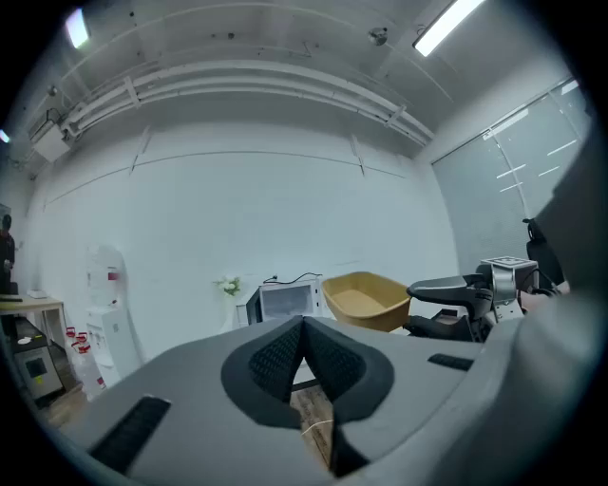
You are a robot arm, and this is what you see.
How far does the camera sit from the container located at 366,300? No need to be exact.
about 0.25 metres
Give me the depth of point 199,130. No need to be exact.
about 1.15 metres
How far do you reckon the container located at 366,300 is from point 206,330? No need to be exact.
about 1.24 metres
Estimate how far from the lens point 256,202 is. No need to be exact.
about 1.19 metres
